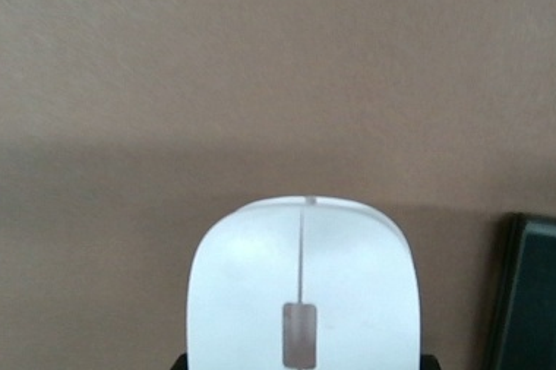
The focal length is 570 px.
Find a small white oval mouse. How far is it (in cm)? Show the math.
Location: (303, 296)
Edge pixels: (189, 365), (417, 365)
Size in pixels = 417 - 189 = 228 px
True size ≈ 5.4 cm
Depth = focal length * true size / size in pixels = 570 * 5.4 / 228 = 13.5 cm
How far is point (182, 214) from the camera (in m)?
0.186
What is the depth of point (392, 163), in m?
0.180
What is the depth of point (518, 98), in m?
0.175
